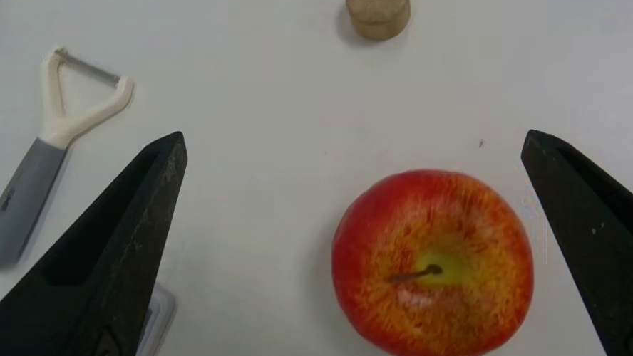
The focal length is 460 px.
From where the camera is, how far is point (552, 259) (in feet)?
0.71

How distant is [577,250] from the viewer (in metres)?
0.10

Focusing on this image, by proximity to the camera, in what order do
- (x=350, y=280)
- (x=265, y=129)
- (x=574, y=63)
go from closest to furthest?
(x=350, y=280) → (x=574, y=63) → (x=265, y=129)

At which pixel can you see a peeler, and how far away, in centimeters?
(49, 156), 27.9 centimeters

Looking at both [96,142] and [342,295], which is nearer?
[342,295]

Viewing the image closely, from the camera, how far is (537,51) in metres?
0.23

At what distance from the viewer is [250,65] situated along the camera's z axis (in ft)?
0.87

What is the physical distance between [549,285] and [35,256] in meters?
0.30

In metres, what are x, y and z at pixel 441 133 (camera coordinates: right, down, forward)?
(0.064, -0.023, 0.233)

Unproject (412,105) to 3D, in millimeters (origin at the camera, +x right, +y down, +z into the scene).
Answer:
(50, -38, 238)

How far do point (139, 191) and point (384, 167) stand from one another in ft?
0.53

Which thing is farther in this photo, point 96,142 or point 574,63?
point 96,142

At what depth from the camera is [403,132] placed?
0.780 feet

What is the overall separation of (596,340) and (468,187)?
0.11 meters

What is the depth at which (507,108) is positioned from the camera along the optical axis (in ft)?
0.74

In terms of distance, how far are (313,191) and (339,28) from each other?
3.61 inches

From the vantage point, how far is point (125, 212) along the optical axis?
3.59 inches

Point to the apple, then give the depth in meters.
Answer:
(433,266), 0.165 meters

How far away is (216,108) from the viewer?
267mm
